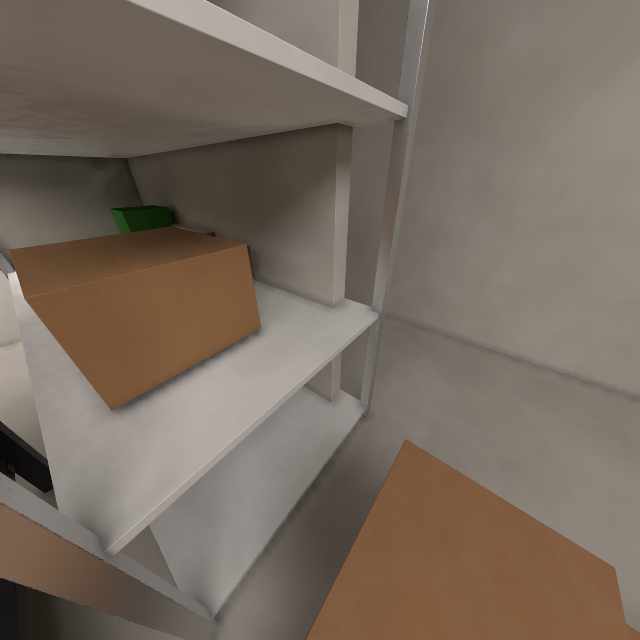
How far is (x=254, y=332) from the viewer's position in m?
0.788

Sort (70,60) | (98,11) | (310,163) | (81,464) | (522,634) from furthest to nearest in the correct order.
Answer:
(310,163) → (81,464) → (522,634) → (70,60) → (98,11)

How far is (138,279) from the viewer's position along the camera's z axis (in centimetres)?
46.9

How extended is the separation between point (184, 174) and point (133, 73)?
1073mm

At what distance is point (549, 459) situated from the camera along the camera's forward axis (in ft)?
3.400

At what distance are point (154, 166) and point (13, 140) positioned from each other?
61.3cm

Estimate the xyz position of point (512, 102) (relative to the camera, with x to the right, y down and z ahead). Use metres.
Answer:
(0.961, -1.086, 1.143)

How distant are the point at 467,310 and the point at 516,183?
31.48 inches

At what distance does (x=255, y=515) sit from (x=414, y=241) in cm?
182.2

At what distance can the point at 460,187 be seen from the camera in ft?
4.622

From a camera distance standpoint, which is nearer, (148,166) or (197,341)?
(197,341)

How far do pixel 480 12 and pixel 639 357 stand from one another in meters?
1.929

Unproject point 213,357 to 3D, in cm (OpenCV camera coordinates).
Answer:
(-31.7, 11.1, 68.1)

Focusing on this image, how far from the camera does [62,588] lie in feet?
0.942

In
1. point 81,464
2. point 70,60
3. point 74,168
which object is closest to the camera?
point 70,60

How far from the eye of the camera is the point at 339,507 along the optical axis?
89.5cm

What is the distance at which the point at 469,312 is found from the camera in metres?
1.675

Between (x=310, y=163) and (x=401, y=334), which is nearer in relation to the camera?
(x=310, y=163)

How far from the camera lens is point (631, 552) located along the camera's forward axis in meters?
0.779

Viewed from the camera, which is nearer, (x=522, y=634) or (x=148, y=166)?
(x=522, y=634)

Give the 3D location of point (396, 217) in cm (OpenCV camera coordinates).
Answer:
(23.5, -31.4, 70.2)

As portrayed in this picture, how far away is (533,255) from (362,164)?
4.169 feet

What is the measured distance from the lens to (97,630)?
2.157ft
